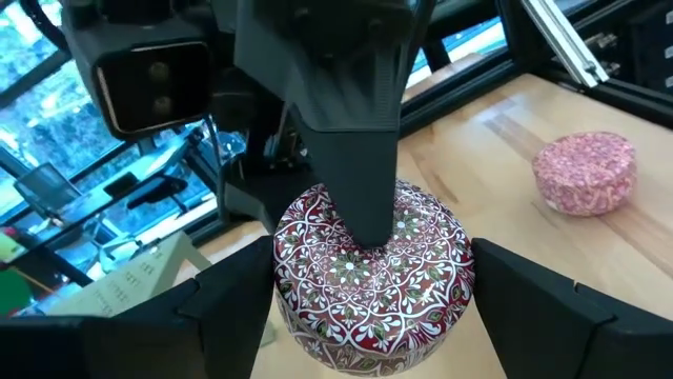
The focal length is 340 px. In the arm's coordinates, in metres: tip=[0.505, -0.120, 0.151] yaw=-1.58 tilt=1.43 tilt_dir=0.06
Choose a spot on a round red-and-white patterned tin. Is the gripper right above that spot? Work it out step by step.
Round red-and-white patterned tin: at (373, 264)
Going straight down, the gripper lands at: (371, 252)
Error right in the picture ≈ 0.003 m
Error up in the picture ≈ -0.013 m
Picture right, in the arm's axes = (cos(yaw), sin(yaw)) = (cos(-1.58), sin(-1.58)) = (-0.009, -1.000)
Picture up, in the arm's axes = (-sin(yaw), cos(yaw)) = (1.000, -0.009)
Move = error right * picture right + error up * picture up = 0.003 * (-0.009, -1.000) + (-0.013) * (1.000, -0.009) = (-0.013, -0.003) m
New position = tip + move = (0.505, -0.120) + (-0.013, -0.003) = (0.492, -0.123) m
Distance to move = sqrt((-0.013)^2 + (-0.003)^2) = 0.013 m
Lined up (within 0.02 m)? 0.013 < 0.02, so yes
